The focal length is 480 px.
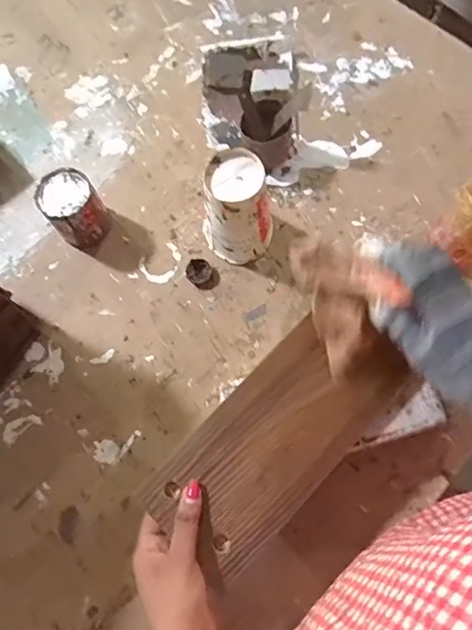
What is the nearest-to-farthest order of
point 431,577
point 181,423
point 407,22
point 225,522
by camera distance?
point 431,577 < point 225,522 < point 181,423 < point 407,22

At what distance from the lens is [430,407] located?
46.2 cm

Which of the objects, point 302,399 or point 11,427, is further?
point 11,427

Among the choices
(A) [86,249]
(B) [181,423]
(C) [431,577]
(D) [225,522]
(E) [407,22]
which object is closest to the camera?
(C) [431,577]

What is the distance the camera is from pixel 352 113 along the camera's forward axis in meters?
0.64

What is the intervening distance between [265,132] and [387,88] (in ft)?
0.65

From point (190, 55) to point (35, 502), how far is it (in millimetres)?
610

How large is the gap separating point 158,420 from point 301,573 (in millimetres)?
212

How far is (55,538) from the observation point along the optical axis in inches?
19.50

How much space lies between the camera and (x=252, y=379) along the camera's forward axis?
47.3cm

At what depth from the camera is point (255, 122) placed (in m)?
0.59

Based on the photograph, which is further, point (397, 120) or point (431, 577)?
point (397, 120)

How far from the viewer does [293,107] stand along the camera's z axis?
58.2cm

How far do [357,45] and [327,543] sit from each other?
640mm

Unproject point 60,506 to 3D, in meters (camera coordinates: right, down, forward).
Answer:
(-0.185, 0.202, 0.506)

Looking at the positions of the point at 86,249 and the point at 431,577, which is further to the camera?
the point at 86,249

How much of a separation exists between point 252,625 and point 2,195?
1.909 ft

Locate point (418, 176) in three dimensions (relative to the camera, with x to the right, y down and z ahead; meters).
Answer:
(0.231, -0.176, 0.609)

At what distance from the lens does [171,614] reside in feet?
1.20

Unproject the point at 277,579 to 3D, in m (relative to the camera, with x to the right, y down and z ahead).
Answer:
(0.042, 0.262, 0.476)

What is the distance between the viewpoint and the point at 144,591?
0.39 m

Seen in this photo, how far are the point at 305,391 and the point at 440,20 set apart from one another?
142.3 cm

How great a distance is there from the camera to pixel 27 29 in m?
0.71
